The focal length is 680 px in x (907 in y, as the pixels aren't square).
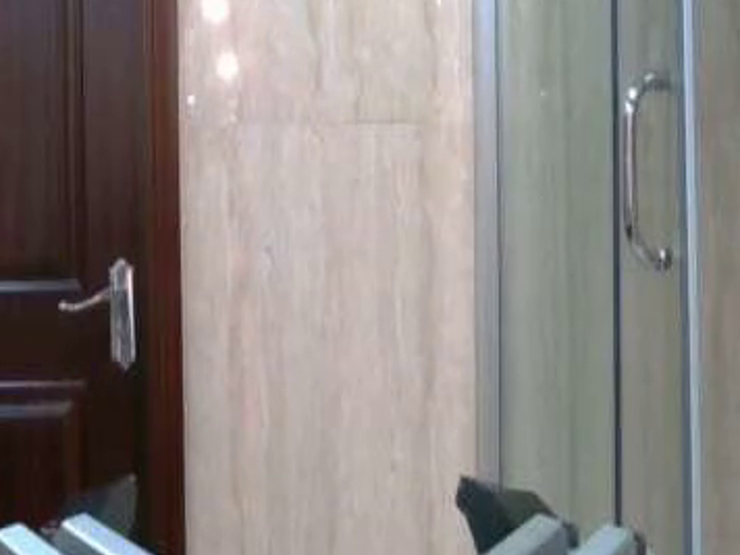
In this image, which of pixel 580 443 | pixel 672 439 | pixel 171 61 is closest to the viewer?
pixel 672 439

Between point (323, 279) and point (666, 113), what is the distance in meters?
0.54

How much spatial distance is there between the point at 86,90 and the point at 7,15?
17.1 cm

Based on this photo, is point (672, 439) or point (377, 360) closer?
point (672, 439)

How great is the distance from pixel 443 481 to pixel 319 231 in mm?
379

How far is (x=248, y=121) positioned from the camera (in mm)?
1096

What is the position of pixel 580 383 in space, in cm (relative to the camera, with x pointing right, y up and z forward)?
(26.4, -10.1, 91.4)

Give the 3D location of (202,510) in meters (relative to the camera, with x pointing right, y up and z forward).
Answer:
(-0.277, -0.287, 1.083)

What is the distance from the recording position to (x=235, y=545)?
3.593 feet

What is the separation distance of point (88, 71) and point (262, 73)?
0.32 metres

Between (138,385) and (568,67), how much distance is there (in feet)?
2.58

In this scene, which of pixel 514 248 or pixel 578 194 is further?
pixel 514 248

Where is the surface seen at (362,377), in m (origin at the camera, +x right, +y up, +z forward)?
(-0.017, -0.123, 1.139)

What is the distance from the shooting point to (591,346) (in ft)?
2.90

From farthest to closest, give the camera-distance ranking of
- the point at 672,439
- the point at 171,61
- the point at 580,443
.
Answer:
the point at 171,61
the point at 580,443
the point at 672,439

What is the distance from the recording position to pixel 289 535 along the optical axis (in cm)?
111.4

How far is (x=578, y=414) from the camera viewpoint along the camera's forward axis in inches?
36.24

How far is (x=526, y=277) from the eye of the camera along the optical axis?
1.14 meters

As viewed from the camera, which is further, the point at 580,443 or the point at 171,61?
the point at 171,61

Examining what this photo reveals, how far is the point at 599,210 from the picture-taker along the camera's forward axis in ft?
2.80

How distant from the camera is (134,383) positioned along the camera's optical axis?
1139 mm

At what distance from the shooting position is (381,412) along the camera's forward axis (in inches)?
45.12

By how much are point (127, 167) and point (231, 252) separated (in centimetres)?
23.5
